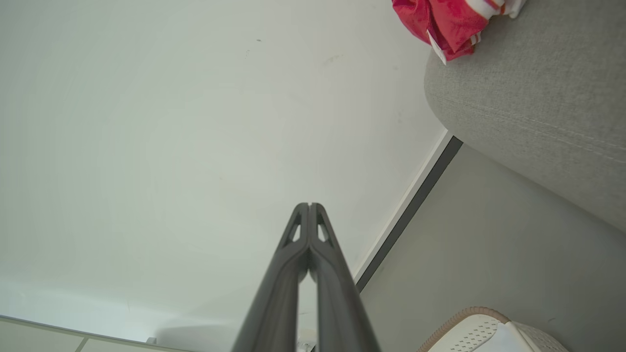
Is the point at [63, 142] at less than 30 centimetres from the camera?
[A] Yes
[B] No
B
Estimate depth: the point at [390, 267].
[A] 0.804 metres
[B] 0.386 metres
A
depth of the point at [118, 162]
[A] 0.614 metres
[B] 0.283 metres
A
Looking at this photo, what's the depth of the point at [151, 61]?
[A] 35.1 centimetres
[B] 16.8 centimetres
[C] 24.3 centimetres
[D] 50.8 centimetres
D
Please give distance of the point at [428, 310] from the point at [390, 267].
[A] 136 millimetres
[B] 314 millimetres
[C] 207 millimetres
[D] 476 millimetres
C
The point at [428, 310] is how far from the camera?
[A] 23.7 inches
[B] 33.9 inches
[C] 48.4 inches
A
